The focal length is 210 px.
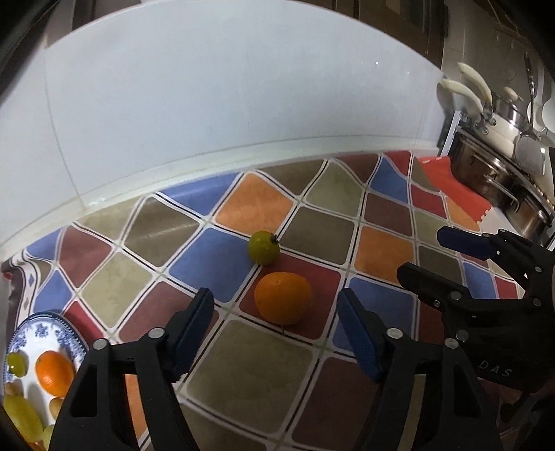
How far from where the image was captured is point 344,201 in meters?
0.252

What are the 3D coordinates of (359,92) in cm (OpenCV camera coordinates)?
(11.5, -19.7, 22.8)

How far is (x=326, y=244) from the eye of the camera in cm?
20.2

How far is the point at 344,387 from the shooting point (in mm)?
111

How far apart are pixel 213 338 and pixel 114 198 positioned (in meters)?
0.174

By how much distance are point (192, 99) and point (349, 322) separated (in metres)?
0.219

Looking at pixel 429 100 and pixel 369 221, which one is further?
pixel 429 100

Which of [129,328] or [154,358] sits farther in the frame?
[129,328]

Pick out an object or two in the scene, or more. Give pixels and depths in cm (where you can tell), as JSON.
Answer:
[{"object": "small green fruit", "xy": [264, 247], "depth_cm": 17.0}, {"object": "orange", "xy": [283, 297], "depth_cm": 12.7}, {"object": "white tiled wall", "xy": [225, 104], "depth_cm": 18.1}, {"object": "blue-and-white plate", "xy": [66, 335]}, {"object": "red mat", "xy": [451, 187], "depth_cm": 31.8}]

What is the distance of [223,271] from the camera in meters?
0.176

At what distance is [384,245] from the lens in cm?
20.4

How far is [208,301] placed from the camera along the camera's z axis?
0.101 m

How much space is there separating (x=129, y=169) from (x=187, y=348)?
0.194m

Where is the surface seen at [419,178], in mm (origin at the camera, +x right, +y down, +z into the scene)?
(258, -101, 306)

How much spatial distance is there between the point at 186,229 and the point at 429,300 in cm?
21.6

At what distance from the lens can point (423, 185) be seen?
0.985ft

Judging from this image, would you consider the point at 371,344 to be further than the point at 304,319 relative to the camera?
No

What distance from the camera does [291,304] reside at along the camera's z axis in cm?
12.7
